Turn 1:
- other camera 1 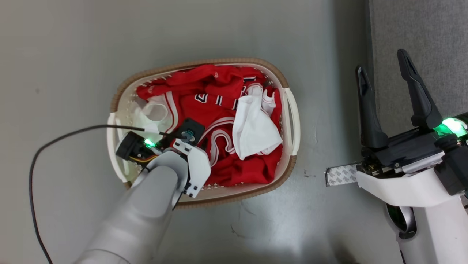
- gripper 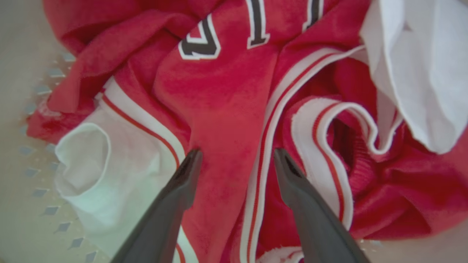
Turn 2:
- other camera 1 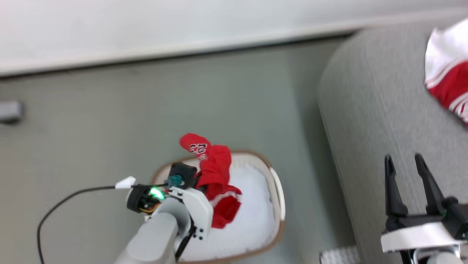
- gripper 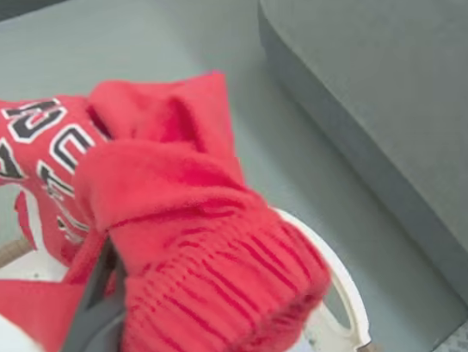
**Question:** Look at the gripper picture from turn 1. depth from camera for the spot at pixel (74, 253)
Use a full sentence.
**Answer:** The photo places the spot at pixel (74, 253) at a depth of 11.0 centimeters.

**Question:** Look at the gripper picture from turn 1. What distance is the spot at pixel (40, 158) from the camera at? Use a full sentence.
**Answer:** The camera's distance to the spot at pixel (40, 158) comes out to 11.6 centimeters.

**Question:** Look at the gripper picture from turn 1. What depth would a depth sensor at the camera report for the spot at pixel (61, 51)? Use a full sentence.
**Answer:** The depth of the spot at pixel (61, 51) is 10.9 centimeters.

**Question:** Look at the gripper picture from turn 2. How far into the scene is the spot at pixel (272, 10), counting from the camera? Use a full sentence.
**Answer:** The camera sees the spot at pixel (272, 10) at a depth of 47.3 centimeters.

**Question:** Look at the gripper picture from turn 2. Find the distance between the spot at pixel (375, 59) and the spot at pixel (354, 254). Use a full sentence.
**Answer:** distance from the spot at pixel (375, 59) to the spot at pixel (354, 254) is roughly 20.9 centimeters

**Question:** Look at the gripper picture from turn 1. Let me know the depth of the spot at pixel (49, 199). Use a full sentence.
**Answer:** Looking through the camera, the spot at pixel (49, 199) is about 11.3 centimeters away.

